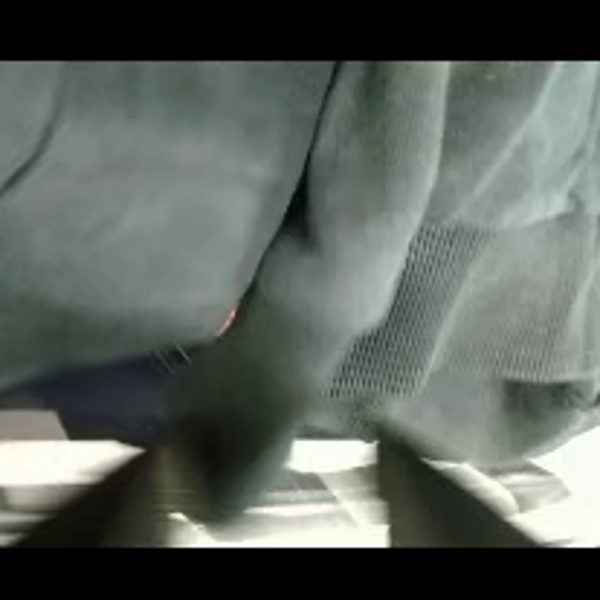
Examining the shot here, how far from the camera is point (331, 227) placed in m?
0.132

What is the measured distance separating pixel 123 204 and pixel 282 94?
0.034 m

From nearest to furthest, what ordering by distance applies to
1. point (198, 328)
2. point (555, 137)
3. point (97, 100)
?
point (97, 100), point (198, 328), point (555, 137)

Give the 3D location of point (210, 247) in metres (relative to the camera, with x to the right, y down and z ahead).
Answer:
(-0.017, -0.010, 0.128)

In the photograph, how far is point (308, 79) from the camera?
0.404 ft

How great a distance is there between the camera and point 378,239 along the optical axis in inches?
5.21

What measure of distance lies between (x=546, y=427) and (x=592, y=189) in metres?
0.094

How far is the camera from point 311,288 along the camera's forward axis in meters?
0.134

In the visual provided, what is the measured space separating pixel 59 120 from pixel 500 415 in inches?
8.46

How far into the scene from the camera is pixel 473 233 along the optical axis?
0.637 feet

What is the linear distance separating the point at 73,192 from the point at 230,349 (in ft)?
0.165

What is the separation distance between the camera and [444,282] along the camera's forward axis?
199 mm

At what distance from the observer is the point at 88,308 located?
0.122 meters

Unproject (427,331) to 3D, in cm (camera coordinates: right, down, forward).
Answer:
(3.7, 0.9, 20.6)

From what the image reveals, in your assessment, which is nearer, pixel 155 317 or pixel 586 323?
pixel 155 317

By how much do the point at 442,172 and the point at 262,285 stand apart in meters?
0.066

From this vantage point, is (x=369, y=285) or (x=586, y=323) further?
(x=586, y=323)

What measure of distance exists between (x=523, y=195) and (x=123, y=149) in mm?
126

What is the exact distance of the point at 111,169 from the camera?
10.8 centimetres

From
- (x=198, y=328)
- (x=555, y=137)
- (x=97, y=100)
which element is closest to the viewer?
(x=97, y=100)

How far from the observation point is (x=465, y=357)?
0.235 m

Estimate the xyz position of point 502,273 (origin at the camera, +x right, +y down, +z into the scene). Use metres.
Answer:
(0.063, -0.008, 0.219)

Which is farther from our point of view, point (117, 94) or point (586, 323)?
point (586, 323)
